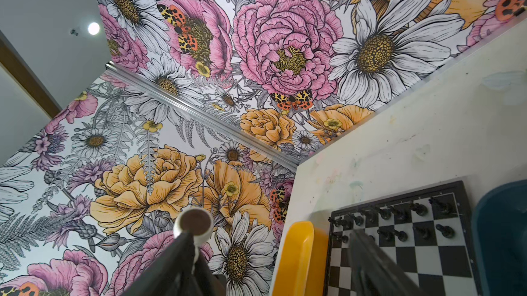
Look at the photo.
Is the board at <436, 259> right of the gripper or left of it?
Hmm, right.
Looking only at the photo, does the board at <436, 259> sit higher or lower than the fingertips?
In the photo, the board at <436, 259> appears lower than the fingertips.
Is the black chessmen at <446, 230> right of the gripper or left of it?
Hmm, right.
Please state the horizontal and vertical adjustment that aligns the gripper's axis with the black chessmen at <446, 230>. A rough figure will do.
Move 10 in right and 7 in down.
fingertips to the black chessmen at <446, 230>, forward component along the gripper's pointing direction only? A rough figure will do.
Roughly 5 in ahead of the tips.
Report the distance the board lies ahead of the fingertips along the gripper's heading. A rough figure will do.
5 in from the fingertips.
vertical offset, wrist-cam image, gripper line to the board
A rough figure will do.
Roughly 8 in down.
